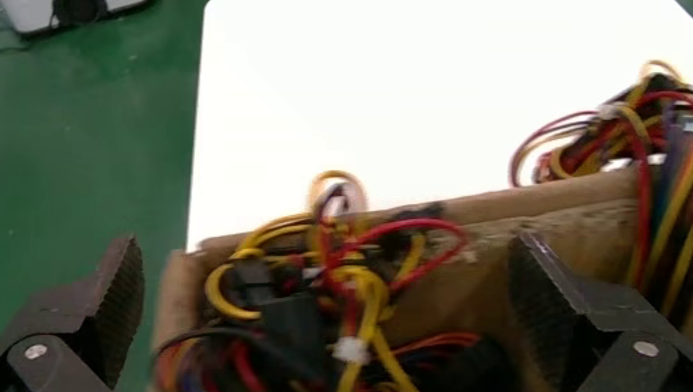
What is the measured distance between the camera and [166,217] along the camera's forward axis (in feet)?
5.208

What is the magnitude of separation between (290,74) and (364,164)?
0.185 metres

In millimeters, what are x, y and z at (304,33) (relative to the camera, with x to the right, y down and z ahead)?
(-57, -210, 777)

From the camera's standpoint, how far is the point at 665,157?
0.652 ft

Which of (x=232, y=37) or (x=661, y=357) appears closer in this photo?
(x=661, y=357)

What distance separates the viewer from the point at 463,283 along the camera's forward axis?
0.208m

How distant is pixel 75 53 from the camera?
2.188 m

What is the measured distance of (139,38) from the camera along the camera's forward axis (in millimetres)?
2213

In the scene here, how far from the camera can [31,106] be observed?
1986 millimetres

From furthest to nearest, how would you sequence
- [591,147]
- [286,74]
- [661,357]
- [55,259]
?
[55,259] > [286,74] > [591,147] > [661,357]

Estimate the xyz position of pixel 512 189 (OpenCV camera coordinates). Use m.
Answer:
(0.054, -0.002, 0.204)

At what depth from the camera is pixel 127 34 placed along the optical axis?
2.240 m

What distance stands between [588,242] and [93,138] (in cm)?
187.5

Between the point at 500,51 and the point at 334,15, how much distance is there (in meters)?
0.224

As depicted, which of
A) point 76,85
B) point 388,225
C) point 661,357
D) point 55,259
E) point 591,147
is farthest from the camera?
point 76,85

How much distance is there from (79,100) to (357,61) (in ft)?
5.175

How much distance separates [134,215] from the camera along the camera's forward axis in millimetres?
1602

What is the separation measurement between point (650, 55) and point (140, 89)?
5.526 ft

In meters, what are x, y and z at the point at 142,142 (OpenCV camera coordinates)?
(-0.640, -0.168, 1.807)

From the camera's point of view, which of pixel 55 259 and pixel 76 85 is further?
pixel 76 85

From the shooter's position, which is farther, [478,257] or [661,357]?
[478,257]

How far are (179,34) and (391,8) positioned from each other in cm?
160.9

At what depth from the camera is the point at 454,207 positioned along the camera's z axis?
20.1 centimetres
